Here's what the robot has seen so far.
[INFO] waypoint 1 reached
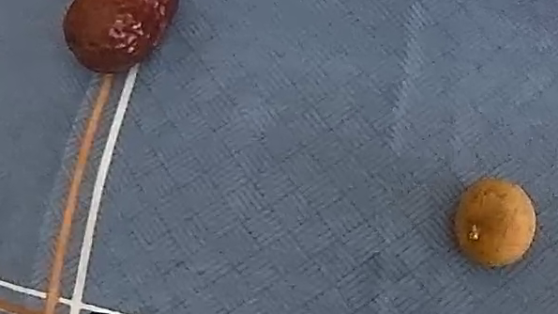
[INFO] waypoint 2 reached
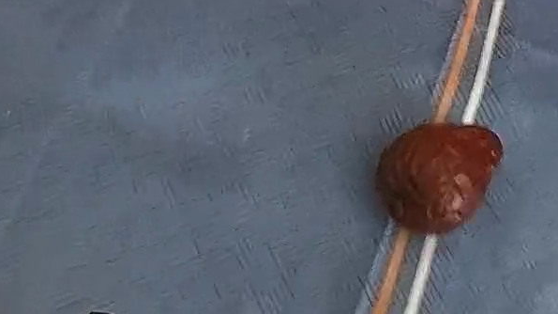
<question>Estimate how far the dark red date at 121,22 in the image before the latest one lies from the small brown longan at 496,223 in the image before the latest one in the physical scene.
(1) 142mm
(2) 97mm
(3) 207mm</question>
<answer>(1) 142mm</answer>
